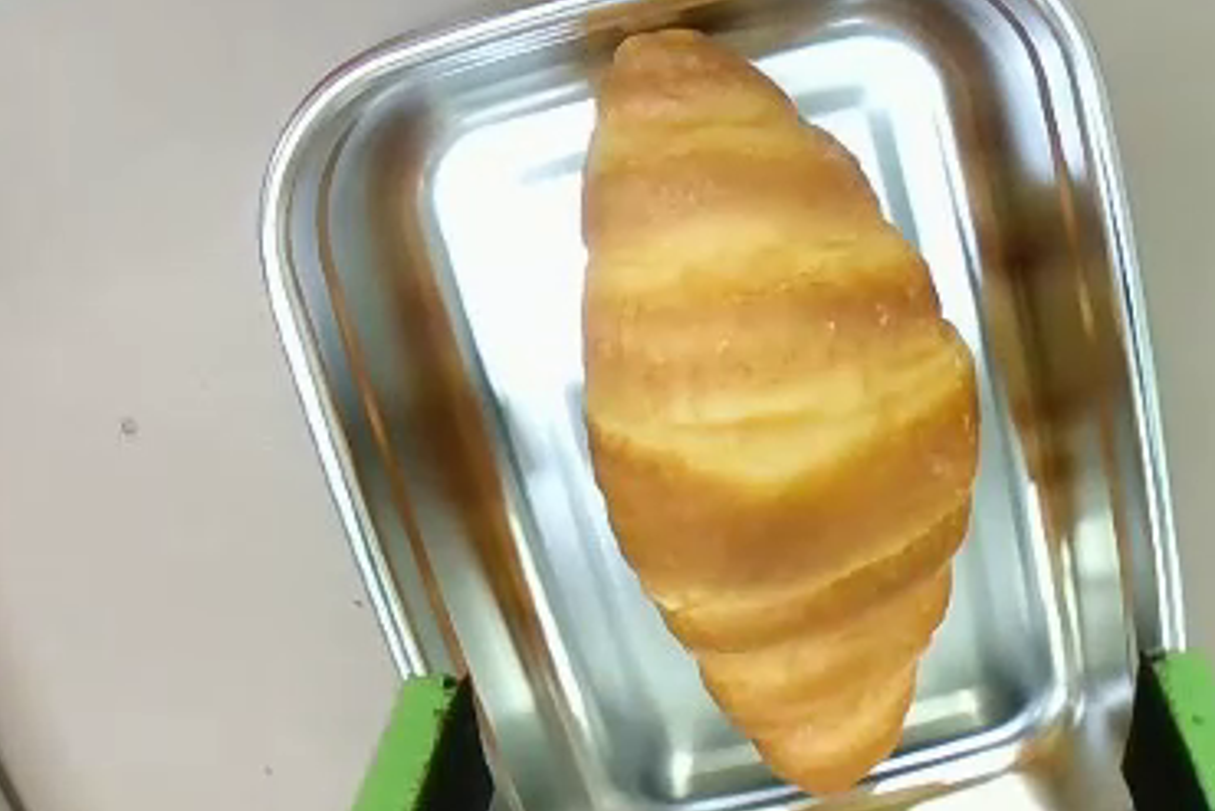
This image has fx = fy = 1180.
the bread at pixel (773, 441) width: 6.3 cm.
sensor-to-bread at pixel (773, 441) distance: 18.1 cm.
